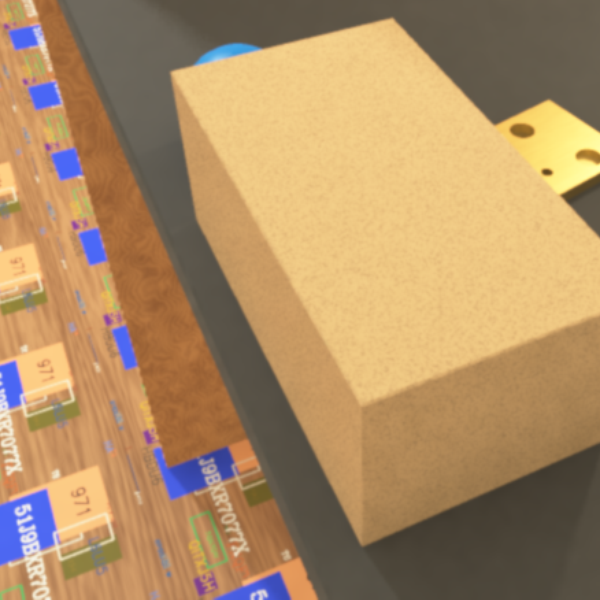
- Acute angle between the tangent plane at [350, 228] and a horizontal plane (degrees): 0°
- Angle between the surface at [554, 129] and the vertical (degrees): 90°
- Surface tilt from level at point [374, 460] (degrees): 90°
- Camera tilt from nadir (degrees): 43°
